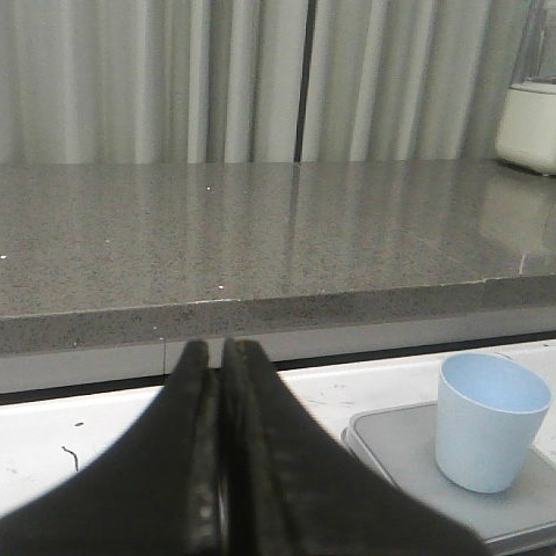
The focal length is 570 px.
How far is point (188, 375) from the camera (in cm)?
10.3
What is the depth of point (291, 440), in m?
0.08
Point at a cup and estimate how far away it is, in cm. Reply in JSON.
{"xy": [491, 451], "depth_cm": 40.4}
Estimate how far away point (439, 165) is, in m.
1.26
